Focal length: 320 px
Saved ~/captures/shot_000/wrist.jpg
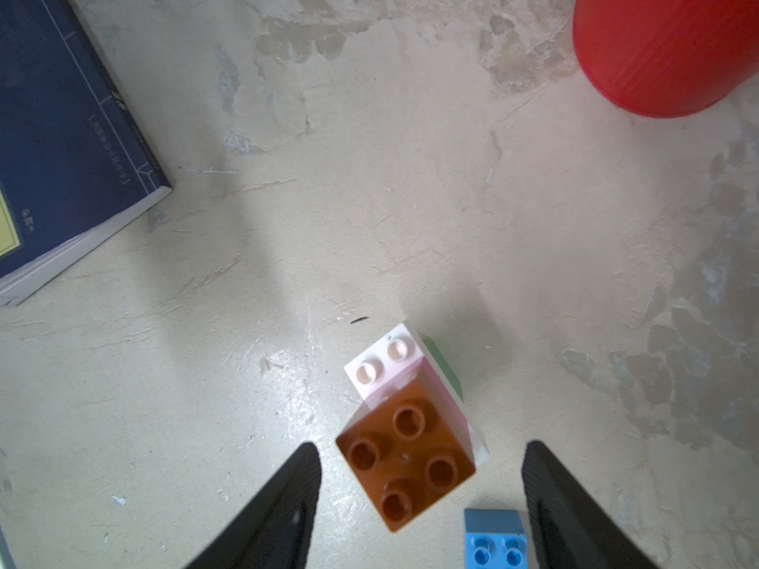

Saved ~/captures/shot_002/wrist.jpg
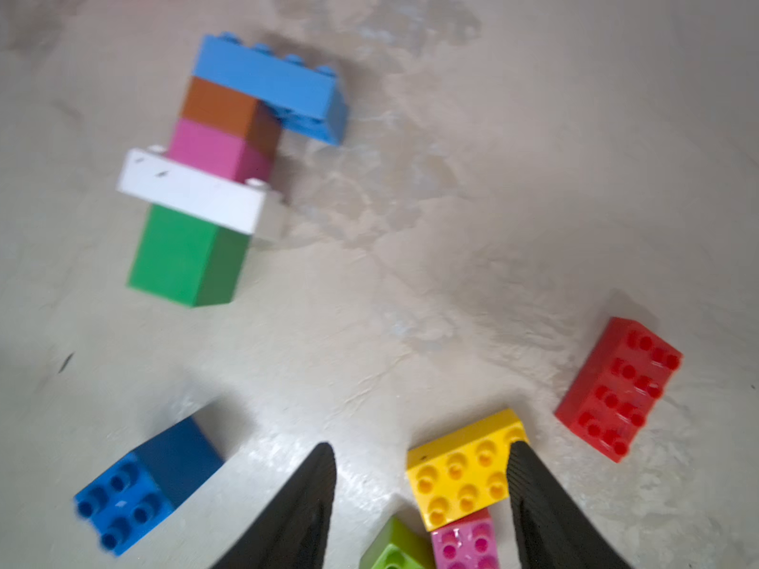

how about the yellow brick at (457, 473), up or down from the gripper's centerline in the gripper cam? down
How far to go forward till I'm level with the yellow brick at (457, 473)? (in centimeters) 4.3 centimeters
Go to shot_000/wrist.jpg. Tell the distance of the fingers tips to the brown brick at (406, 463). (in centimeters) 0.5 centimeters
